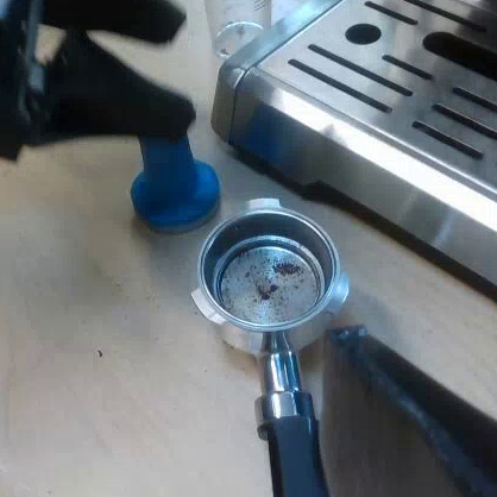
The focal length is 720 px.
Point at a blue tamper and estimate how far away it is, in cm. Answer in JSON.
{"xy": [172, 190], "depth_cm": 39.8}
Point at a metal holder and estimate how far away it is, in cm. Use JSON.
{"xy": [270, 280], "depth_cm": 32.5}
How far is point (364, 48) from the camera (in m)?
0.393
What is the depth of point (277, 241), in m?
0.329
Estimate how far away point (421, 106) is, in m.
0.359
